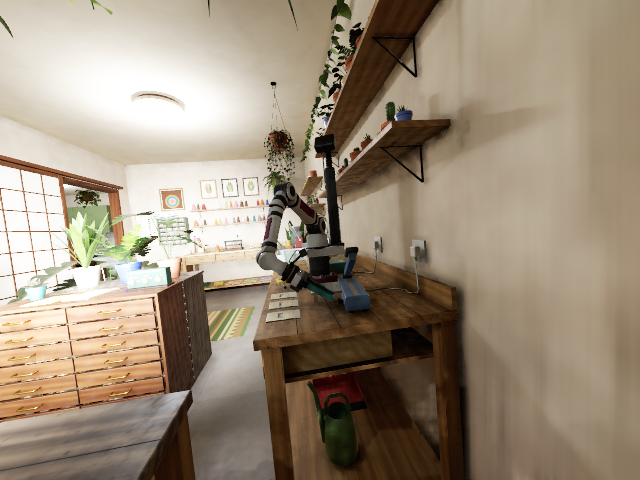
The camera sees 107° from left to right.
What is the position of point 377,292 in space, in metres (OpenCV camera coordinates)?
(0.233, 0.212, 0.957)

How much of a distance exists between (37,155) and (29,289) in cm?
244.2

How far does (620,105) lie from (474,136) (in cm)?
27.2

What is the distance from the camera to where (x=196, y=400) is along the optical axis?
1587 millimetres

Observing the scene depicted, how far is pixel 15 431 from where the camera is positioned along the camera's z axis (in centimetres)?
43.5

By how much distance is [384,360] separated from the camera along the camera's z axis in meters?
0.747

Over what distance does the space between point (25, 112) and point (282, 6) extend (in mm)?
2972

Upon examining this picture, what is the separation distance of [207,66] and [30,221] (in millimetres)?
2661

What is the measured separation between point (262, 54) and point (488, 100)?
203.8 cm

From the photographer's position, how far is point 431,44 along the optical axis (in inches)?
28.71

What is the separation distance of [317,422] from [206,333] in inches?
56.39

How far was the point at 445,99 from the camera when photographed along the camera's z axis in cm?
69.3

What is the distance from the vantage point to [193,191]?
456.7 centimetres

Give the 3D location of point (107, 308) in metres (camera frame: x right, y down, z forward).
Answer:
(-1.209, 0.390, 1.347)

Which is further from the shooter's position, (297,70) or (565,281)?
(297,70)

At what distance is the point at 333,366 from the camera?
73.9cm

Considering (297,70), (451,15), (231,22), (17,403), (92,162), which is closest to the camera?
(451,15)

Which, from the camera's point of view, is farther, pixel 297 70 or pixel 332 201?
pixel 297 70

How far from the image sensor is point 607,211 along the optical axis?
36.9 centimetres

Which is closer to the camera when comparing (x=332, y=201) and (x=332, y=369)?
(x=332, y=369)

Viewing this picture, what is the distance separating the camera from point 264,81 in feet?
7.561

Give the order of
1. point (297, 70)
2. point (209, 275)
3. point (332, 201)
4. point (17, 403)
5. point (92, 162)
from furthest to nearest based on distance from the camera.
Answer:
1. point (209, 275)
2. point (92, 162)
3. point (297, 70)
4. point (17, 403)
5. point (332, 201)

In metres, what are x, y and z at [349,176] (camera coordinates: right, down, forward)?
(0.159, -0.342, 1.274)
